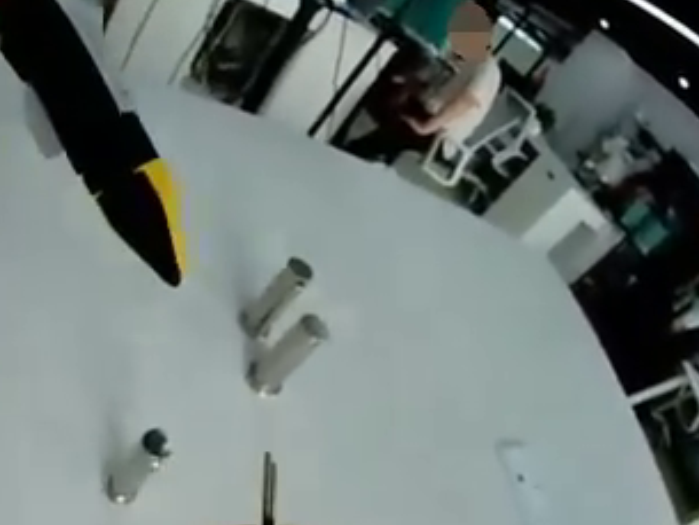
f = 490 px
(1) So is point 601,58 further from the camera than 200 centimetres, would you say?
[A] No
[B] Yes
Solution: B
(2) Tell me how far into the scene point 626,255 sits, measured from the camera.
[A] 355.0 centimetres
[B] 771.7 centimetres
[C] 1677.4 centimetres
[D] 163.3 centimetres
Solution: A
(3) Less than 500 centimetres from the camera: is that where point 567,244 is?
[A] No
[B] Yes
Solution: B
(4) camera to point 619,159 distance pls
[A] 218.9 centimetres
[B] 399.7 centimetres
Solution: B
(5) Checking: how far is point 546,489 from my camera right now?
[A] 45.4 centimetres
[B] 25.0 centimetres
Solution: A
